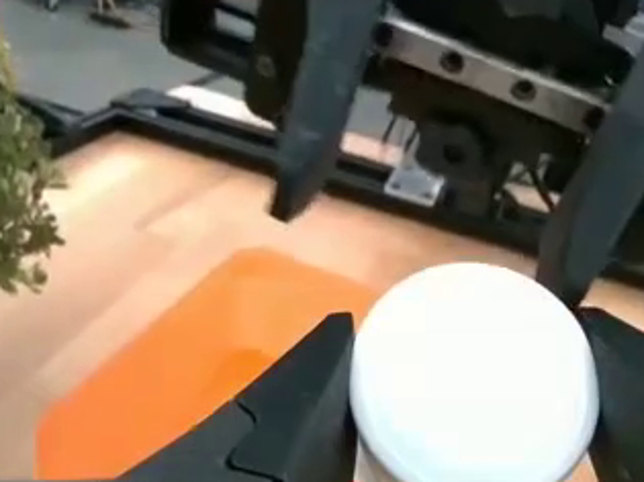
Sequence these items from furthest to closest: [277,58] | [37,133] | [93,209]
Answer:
[93,209]
[37,133]
[277,58]

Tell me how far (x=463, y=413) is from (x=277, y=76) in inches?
4.45

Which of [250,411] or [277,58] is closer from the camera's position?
[250,411]

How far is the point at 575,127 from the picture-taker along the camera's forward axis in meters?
0.169

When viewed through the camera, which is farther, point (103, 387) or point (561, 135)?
point (103, 387)

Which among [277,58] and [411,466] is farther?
[277,58]

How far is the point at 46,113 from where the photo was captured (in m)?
0.622

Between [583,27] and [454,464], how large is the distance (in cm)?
12.4

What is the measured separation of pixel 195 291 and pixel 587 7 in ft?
1.209

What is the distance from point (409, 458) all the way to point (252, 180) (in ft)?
1.880

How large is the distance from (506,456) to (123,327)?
380 mm

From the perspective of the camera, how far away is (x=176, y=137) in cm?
68.2

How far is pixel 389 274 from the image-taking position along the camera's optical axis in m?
0.544

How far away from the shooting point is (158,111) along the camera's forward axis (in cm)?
70.9

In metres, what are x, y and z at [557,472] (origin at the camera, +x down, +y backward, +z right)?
(0.031, -0.087, 0.032)

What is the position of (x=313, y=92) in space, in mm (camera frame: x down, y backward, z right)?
(-30, -135, -1)

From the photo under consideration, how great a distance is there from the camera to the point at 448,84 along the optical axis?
178 millimetres

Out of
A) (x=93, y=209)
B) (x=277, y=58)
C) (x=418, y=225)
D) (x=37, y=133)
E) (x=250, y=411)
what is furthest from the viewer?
(x=418, y=225)

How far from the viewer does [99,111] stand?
674mm

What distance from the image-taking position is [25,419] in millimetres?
364

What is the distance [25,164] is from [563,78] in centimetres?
21.7

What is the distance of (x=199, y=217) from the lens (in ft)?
1.878

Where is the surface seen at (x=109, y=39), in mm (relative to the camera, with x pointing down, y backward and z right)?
(-1109, -3738, -1155)
